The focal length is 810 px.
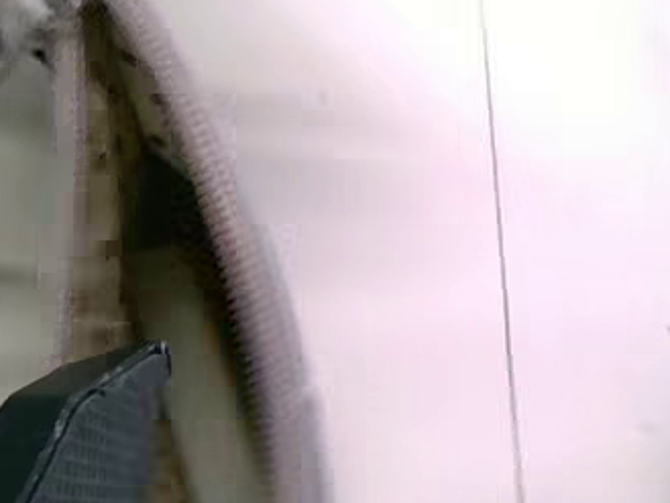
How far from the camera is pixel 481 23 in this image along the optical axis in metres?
0.384

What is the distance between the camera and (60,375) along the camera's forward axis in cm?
8.6

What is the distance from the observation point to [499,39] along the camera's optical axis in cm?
39.0

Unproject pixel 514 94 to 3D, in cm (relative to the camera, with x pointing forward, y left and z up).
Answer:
(38.2, -8.4, 7.3)

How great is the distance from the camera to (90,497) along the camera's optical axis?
0.075 meters

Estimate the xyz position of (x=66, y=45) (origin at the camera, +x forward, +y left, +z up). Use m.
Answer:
(0.118, 0.038, 0.029)

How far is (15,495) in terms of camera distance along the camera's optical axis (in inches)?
2.51

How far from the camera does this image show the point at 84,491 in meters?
0.073

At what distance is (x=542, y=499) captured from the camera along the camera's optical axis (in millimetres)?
306

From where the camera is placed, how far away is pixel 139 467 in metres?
0.090

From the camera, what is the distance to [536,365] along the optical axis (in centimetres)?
33.0
